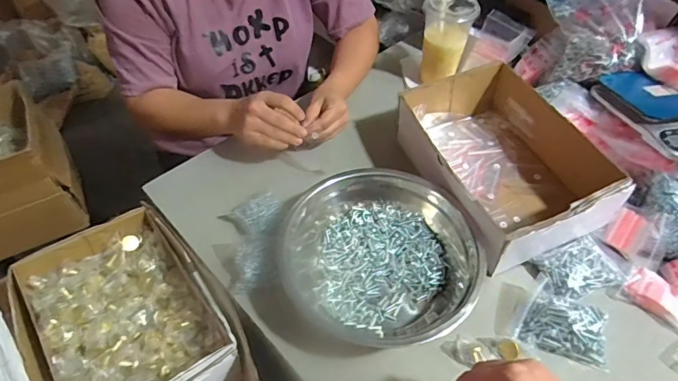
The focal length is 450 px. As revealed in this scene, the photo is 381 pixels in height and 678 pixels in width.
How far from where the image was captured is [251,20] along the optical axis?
766mm

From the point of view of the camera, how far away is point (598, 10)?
0.707m

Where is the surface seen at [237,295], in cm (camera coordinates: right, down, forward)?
(-13.3, 13.8, 58.7)

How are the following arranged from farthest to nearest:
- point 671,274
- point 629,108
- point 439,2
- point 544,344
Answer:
point 439,2 → point 629,108 → point 671,274 → point 544,344

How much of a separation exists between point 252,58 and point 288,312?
1.487 feet

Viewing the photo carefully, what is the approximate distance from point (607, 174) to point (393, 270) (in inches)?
12.35

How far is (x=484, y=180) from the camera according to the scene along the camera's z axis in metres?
0.692

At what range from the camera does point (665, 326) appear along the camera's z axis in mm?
560

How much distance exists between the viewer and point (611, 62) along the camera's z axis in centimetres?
70.1

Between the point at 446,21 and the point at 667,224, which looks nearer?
the point at 667,224

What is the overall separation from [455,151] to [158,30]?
20.65 inches

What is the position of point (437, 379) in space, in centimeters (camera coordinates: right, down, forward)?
(11.5, 21.9, 52.1)

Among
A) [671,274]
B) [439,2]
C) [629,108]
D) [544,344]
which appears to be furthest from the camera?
[439,2]

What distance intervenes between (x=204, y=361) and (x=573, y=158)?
0.565m

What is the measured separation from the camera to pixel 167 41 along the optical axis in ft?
2.459

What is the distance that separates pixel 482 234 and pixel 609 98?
315 mm

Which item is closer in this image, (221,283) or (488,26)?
(221,283)

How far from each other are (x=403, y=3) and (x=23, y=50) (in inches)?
65.46

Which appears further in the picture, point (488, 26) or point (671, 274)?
point (488, 26)

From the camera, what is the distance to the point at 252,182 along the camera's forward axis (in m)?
0.710

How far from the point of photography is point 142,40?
0.729m

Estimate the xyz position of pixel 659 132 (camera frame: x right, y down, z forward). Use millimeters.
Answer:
(430, -77, 600)

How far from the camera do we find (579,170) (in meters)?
0.638
